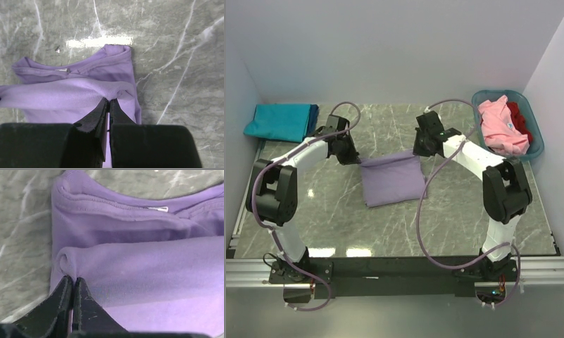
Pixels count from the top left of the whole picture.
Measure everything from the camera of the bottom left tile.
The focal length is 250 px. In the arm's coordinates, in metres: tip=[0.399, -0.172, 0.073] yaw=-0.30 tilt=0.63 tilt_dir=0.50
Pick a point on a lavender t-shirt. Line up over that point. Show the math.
Lavender t-shirt: pixel (162, 271)
Going straight down, the gripper lands at: (43, 245)
Error right in the image ≈ 0.077 m
Error up in the image ≈ -0.014 m
Image right, in the arm's axes = (cos(yaw), sin(yaw)) = (cos(-0.30), sin(-0.30)) = (0.955, -0.296)
Image up, in the arm's axes = (-sin(yaw), cos(yaw)) = (0.296, 0.955)
Move = error right × image right + error up × image up = 0.077 × (0.955, -0.296) + (-0.014) × (0.296, 0.955) = (0.069, -0.036) m
New position = tip + move = (0.399, -0.172) + (0.069, -0.036) = (0.468, -0.208) m
Distance to move = √(0.069² + (-0.036)²) = 0.078 m
Lined up before moving (within 0.02 m)? 0.078 ≥ 0.02, so no
